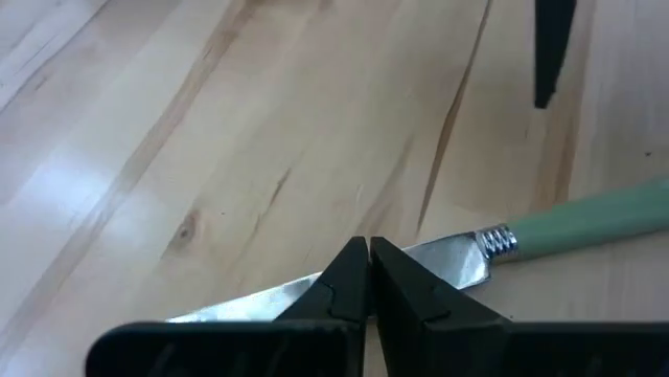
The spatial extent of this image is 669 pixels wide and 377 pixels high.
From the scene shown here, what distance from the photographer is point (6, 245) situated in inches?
5.62

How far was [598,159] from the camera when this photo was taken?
0.392ft

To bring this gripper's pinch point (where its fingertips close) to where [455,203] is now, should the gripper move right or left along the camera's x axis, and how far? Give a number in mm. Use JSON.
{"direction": "right", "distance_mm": 32}

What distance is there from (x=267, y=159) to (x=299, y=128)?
0.020m

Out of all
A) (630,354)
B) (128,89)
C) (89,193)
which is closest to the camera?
(630,354)

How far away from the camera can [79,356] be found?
0.383ft

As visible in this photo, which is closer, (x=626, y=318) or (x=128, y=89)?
(x=626, y=318)

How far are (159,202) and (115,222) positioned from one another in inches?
0.78

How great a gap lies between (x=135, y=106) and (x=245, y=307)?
0.121 m

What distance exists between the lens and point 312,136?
144 millimetres

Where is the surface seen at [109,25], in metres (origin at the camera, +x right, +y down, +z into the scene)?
(-0.139, -0.101, 0.204)

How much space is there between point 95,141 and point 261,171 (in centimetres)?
9.0

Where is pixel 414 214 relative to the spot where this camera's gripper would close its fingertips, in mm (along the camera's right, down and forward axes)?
(17, -11, 12)

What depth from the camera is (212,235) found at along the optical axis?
13.0cm

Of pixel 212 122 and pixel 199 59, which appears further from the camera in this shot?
pixel 199 59

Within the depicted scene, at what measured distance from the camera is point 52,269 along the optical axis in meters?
0.134

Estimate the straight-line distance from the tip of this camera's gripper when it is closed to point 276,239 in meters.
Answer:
0.036

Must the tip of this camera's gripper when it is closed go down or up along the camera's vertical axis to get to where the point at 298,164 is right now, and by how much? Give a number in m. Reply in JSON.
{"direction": "up", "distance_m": 0.030}

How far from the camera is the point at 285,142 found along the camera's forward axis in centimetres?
14.4

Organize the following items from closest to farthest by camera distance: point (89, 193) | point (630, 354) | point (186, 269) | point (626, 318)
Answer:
point (630, 354)
point (626, 318)
point (186, 269)
point (89, 193)

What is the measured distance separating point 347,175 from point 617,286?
93 millimetres

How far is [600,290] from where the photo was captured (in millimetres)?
100

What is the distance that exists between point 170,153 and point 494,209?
13.6 centimetres

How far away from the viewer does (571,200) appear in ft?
0.374

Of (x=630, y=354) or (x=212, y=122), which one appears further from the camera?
(x=212, y=122)

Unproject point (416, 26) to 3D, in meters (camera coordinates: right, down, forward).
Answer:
(0.038, -0.080, 0.163)

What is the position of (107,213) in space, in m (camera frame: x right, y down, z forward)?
(-0.098, 0.009, 0.142)
